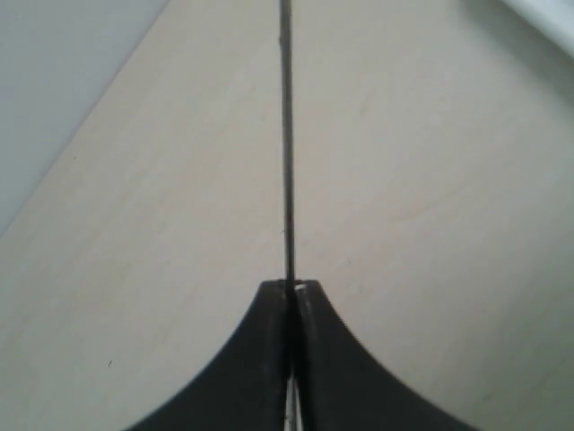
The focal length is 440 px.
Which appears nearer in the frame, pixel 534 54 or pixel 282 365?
pixel 282 365

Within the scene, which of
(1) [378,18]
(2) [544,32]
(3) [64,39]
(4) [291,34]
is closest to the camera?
(2) [544,32]

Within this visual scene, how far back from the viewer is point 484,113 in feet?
0.75

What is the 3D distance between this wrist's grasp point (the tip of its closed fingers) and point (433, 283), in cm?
12.9

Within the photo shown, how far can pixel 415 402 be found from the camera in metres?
0.07

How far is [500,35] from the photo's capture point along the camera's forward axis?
23.1 cm

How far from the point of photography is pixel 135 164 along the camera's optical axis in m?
0.36

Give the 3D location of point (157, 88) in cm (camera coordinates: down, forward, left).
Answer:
(-8.7, 36.1, 10.4)

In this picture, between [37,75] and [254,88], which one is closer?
[254,88]

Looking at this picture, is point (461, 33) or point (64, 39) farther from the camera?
point (64, 39)

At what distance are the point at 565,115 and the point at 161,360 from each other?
27.9 centimetres

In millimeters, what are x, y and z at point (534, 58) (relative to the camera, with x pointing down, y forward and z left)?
(-68, 220, -123)

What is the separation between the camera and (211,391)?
0.07 metres

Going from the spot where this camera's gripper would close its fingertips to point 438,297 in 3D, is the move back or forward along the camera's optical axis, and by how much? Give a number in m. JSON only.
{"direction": "forward", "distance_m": 0.103}

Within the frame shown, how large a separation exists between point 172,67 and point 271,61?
3.77 inches

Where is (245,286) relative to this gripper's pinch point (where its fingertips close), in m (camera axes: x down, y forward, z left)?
(0.026, 0.162, 0.027)

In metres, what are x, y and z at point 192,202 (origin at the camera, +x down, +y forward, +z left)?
(0.005, 0.318, 0.067)

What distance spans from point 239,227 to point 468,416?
165mm

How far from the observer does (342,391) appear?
0.07 m

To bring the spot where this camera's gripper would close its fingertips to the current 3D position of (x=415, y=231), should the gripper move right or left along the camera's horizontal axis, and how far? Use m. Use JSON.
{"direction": "right", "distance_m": 0.067}

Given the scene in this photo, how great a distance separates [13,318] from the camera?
1.306 feet

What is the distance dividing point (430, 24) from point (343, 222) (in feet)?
0.40

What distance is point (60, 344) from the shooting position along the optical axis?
36.0 centimetres

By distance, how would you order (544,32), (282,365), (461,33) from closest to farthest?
(282,365) < (544,32) < (461,33)

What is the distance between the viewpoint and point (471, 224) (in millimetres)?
221

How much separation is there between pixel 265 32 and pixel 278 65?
31 mm

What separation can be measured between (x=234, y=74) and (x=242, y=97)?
0.02m
